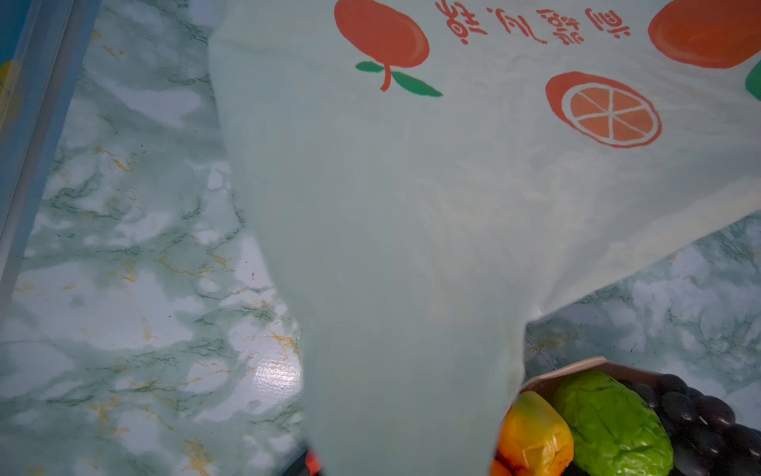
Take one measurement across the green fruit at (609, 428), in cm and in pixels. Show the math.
Actual size ≈ 6.0 cm
Opposite edges: (574, 442), (654, 412)
Apparent size = √((654 − 574)² + (442 − 412)²) = 85 px
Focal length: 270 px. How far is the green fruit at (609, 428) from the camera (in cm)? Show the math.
Distance = focal length × actual size / apparent size = 270 × 6.0 / 85 = 19.1 cm
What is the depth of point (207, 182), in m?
0.21
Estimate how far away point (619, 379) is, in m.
0.23
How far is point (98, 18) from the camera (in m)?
0.20
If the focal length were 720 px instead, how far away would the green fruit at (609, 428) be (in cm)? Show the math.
Distance = focal length × actual size / apparent size = 720 × 6.0 / 85 = 50.8 cm
